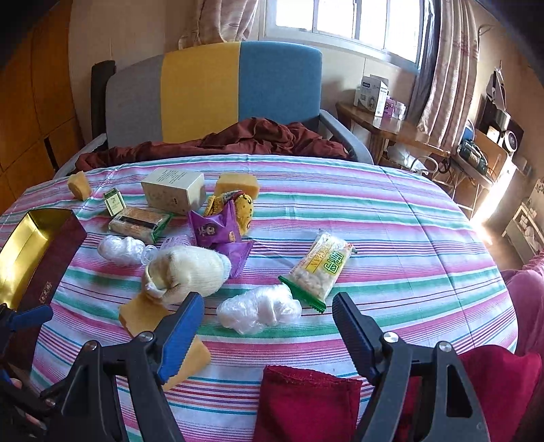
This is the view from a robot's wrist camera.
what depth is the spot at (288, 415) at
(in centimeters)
11.6 cm
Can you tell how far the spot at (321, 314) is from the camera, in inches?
8.1 in
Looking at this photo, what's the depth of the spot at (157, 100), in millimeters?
739 mm
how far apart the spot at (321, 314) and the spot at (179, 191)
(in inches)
9.7 in
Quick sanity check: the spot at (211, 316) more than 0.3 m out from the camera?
no
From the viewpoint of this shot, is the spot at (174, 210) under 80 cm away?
yes
